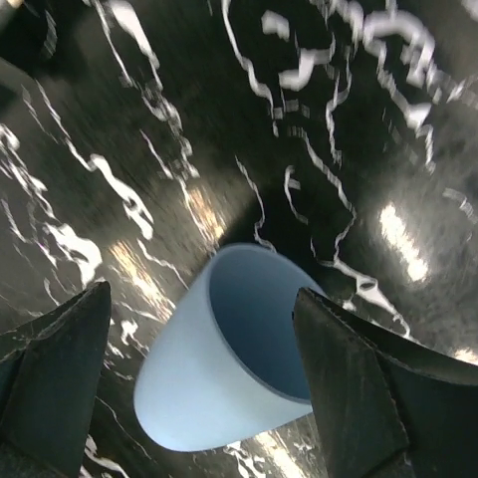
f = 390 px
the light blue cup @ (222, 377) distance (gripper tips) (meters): 0.032
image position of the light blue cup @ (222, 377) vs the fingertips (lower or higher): lower
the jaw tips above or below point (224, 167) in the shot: below
